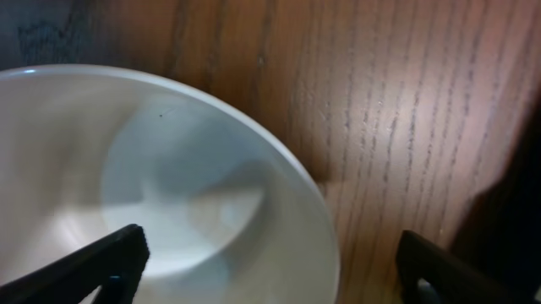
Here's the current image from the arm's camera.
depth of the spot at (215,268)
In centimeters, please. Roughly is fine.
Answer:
Close to 13cm.
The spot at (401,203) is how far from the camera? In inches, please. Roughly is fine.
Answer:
Approximately 5in.
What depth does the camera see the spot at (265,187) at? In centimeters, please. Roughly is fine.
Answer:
Looks like 12cm.
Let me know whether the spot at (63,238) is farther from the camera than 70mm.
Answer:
Yes.
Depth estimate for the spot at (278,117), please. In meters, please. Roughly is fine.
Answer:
Close to 0.11m.
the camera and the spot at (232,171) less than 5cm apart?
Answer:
No.
